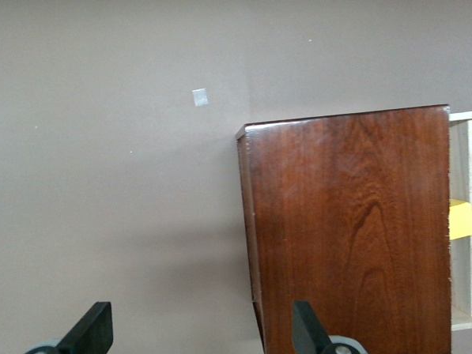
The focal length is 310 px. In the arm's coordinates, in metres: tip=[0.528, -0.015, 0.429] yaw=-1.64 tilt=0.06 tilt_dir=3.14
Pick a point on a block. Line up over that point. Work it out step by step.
Block: at (460, 220)
Spot straight below the gripper: (215, 192)
Gap right in the image: about 0.351 m
Gap up in the image: about -0.023 m
Image right, in the arm's axes = (cos(yaw), sin(yaw)) = (cos(-1.64), sin(-1.64)) = (-0.069, -0.998)
Image up, in the arm's axes = (-sin(yaw), cos(yaw)) = (0.998, -0.069)
Move = gap right * image right + gap up * image up = 0.351 * (-0.069, -0.998) + (-0.023) * (0.998, -0.069) = (-0.047, -0.349) m
New position = tip + move = (0.528, -0.015) + (-0.047, -0.349) = (0.481, -0.364) m
Length of the move = sqrt((-0.047)^2 + (-0.349)^2) = 0.352 m
Lined up before the move (within 0.02 m)? 0.352 >= 0.02, so no
